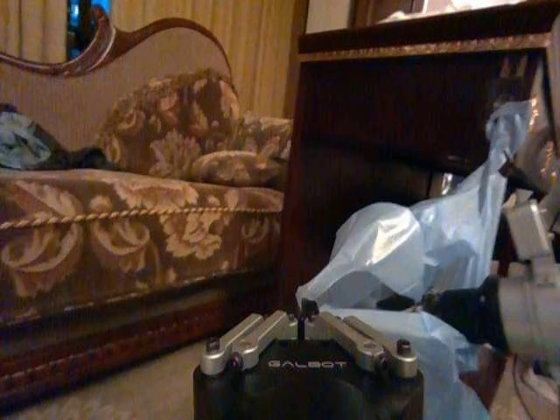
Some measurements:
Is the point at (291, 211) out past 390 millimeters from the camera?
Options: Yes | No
Yes
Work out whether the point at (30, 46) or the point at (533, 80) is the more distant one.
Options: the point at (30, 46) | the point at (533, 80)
the point at (30, 46)
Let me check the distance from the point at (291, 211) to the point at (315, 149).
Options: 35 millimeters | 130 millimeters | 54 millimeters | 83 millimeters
130 millimeters
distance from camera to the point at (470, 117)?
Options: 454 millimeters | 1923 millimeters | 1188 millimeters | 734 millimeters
454 millimeters
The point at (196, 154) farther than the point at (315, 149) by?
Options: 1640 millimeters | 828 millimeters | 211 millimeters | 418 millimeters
828 millimeters
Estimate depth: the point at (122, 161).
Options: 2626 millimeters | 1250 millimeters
1250 millimeters
